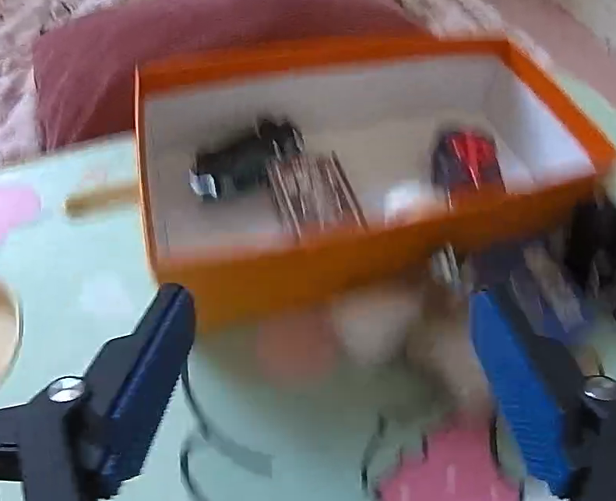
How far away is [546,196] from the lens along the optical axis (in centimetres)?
21.5

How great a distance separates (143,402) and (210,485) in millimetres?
121

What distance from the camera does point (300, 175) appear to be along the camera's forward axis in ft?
0.84

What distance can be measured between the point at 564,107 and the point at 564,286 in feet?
0.36

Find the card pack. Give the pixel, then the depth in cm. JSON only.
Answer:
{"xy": [312, 184], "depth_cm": 25.3}

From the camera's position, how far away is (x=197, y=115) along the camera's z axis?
26.1 centimetres

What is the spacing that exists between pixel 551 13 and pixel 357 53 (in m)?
0.93

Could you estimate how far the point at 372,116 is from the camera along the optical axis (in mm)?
309

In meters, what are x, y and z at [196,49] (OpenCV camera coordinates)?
(-0.080, -0.138, 0.307)

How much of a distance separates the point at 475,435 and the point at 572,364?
0.14 meters

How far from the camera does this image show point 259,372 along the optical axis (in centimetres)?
21.8

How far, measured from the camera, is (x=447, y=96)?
312mm

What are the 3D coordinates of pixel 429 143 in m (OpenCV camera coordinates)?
(0.081, -0.070, 0.306)

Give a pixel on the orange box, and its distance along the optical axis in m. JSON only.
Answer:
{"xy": [332, 270], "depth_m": 0.203}

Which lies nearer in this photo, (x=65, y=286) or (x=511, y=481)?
(x=511, y=481)

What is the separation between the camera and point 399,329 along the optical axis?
0.659ft

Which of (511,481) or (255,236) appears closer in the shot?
(511,481)

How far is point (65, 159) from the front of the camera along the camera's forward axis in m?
0.29

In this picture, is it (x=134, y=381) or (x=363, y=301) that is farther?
(x=363, y=301)
